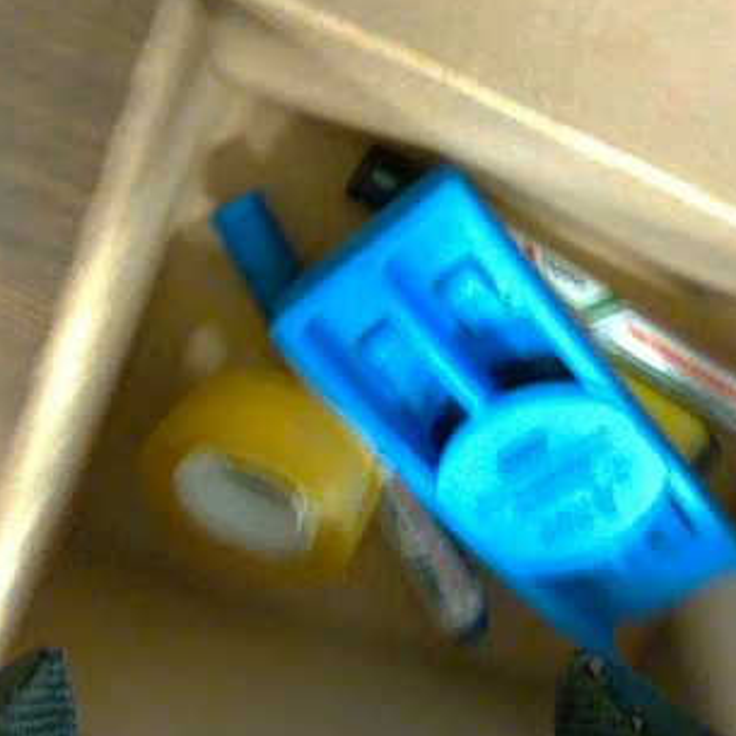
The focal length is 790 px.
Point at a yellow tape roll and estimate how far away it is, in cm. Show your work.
Location: (261, 476)
Edges: (182, 401), (345, 565)
Size in pixels = √((345 − 182)² + (565 − 401)²) = 231 px
Real size ≈ 5.7 cm
Distance from the camera = focal length × real size / size in pixels = 790 × 5.7 / 231 = 19.5 cm
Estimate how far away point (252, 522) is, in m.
0.195
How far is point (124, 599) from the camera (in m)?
0.208
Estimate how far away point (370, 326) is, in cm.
17.5
